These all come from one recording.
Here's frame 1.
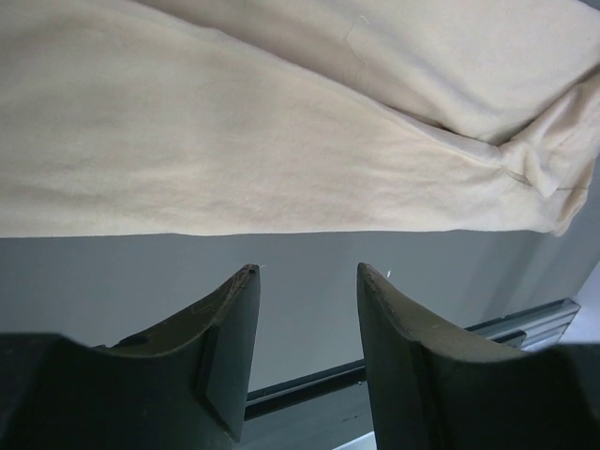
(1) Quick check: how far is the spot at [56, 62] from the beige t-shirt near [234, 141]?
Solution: ~3.5 inches
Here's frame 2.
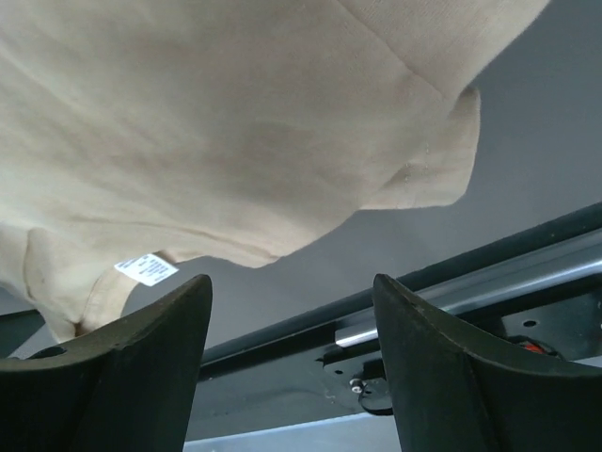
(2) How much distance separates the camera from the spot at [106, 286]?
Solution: ~9.9 inches
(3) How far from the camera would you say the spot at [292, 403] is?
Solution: ~14.2 inches
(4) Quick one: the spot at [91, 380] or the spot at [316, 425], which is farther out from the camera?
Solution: the spot at [316, 425]
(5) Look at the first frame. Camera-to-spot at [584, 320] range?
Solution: ~29.6 inches
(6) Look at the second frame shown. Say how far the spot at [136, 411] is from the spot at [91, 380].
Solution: ~0.9 inches
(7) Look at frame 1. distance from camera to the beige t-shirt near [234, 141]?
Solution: ~8.2 inches
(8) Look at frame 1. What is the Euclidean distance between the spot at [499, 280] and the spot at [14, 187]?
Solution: ~20.4 inches
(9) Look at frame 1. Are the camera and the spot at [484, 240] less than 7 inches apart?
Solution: no
